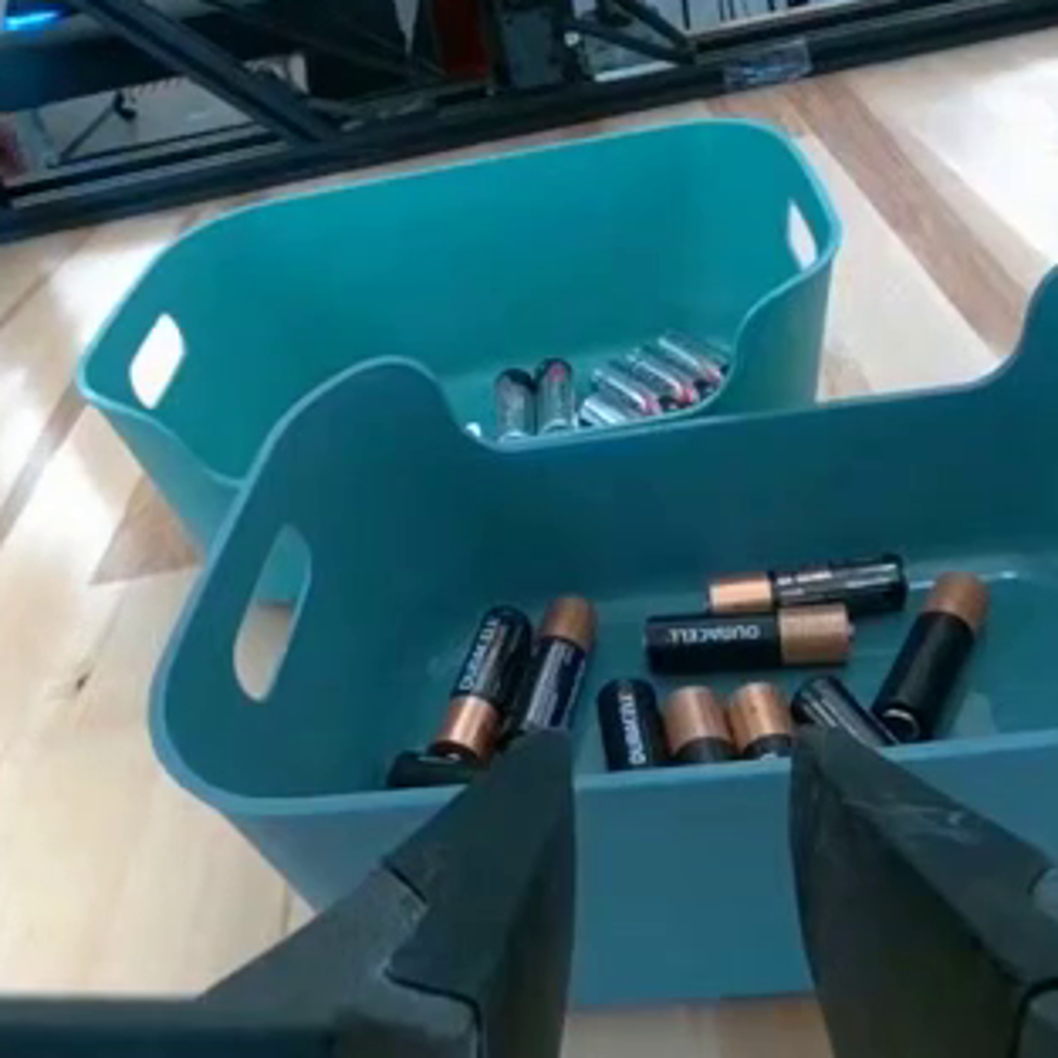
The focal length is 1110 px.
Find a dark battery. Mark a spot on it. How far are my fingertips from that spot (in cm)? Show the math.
Where the fingertips would meet: pixel (672, 780), depth ≈ 10.9 cm
Dark battery: pixel (796, 637), depth ≈ 26.2 cm
Forward = object depth − fingertip depth = 26.2 − 10.9 = 15.3 cm
Right of the fingertips ≈ 4.4 cm
Down from the fingertips ≈ -0.8 cm
Total distance = √(forward² + right² + down²) = √(15.3² + 4.4² + (-0.8)²) = 15.9 cm
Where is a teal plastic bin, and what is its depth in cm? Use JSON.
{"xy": [1056, 478], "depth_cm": 26.7}
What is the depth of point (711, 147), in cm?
36.2
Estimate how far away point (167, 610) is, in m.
0.341
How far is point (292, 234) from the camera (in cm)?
38.0
